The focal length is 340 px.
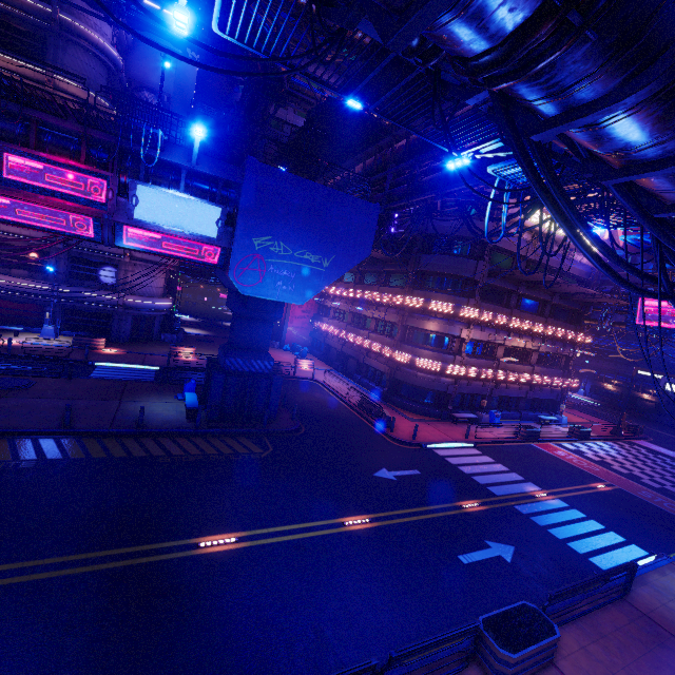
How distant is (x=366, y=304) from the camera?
35.7m

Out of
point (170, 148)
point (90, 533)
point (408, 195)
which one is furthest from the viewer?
point (408, 195)

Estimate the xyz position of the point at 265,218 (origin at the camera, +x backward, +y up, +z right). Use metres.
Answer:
(-16.05, 5.64, -3.44)

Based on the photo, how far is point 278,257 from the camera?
54.7 feet

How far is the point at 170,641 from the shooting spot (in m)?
7.55

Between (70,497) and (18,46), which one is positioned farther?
(18,46)

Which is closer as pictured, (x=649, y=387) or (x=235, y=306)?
(x=235, y=306)

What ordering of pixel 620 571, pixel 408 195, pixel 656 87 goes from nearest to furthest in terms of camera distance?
pixel 656 87 → pixel 620 571 → pixel 408 195

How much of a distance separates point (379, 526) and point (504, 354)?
77.3 feet

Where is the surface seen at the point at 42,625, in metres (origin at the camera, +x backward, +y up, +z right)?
(-7.36, -6.29, -6.43)

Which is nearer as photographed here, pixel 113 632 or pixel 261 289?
pixel 113 632

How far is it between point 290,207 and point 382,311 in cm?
1801

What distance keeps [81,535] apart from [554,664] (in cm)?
1332

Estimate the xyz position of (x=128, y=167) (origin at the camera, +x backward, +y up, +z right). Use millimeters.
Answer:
(-13789, 6959, -8554)

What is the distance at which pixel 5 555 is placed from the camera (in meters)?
8.81

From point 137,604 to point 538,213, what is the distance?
3259cm

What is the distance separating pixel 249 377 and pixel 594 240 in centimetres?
1744

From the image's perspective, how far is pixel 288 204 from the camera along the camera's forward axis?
16391mm

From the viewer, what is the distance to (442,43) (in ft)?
10.1

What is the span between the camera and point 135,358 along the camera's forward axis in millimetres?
28125

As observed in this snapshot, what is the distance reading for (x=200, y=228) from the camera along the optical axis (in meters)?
14.9

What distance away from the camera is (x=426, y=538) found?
12.8 m

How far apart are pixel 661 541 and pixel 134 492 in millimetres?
23336
